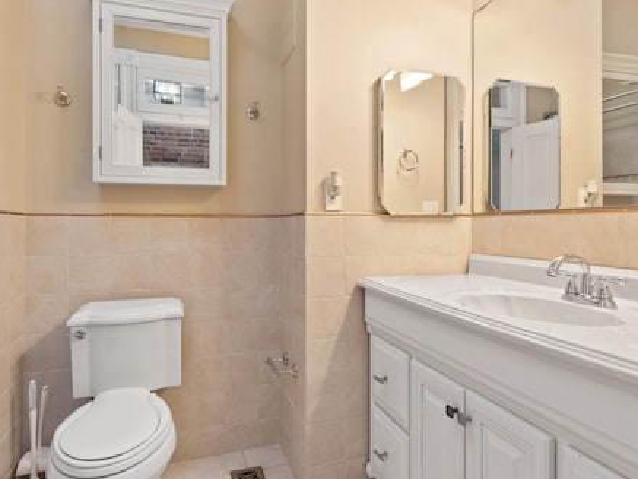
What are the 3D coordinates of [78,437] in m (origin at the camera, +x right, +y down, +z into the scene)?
(-0.75, 0.61, 1.22)

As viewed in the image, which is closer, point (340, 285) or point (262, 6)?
point (340, 285)

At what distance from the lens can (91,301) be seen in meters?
1.74

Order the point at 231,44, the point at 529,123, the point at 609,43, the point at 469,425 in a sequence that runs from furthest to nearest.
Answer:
the point at 231,44, the point at 529,123, the point at 609,43, the point at 469,425

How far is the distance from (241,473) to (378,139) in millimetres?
1595

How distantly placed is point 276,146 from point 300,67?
0.46m

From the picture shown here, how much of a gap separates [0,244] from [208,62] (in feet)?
3.75

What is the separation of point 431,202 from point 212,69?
1.18m

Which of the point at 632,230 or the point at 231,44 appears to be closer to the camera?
the point at 632,230

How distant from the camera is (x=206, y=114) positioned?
1835mm

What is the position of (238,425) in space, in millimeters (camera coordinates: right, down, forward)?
(-399, 912, 1982)

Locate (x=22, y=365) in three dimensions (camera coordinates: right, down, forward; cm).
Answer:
(-125, 53, 166)

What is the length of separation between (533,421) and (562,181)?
93 centimetres

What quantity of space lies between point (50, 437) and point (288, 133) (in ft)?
5.62

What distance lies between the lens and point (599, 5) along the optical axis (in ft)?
4.42

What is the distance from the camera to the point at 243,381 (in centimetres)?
198

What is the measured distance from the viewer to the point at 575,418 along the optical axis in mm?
793

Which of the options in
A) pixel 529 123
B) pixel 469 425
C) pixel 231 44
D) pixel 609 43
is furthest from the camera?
pixel 231 44

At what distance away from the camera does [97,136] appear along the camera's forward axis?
5.49ft

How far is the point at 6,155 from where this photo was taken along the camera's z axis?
145cm

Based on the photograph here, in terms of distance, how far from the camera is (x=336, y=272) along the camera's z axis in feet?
5.35

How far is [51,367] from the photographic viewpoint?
170 centimetres

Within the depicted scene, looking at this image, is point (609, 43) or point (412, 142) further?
point (412, 142)
